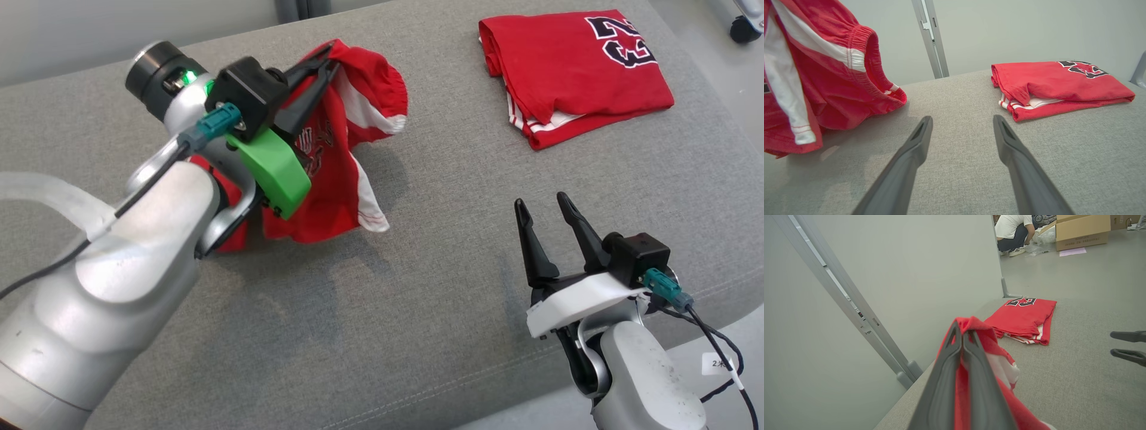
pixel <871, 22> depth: 62 cm
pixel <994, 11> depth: 61 cm
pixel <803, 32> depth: 15 cm
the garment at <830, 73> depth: 19 cm
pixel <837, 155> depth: 25 cm
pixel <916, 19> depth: 62 cm
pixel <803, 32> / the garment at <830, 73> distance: 5 cm
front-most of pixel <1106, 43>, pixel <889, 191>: pixel <889, 191>
